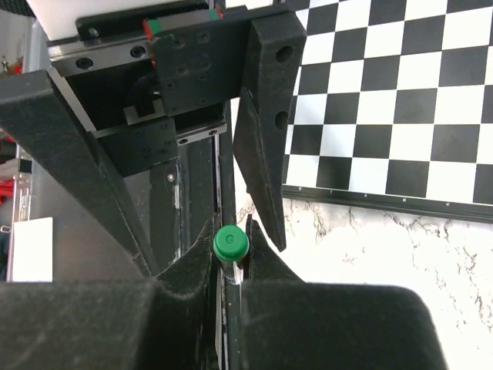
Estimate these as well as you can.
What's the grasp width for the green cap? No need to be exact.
12 millimeters
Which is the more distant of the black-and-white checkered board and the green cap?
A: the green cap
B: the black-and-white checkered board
B
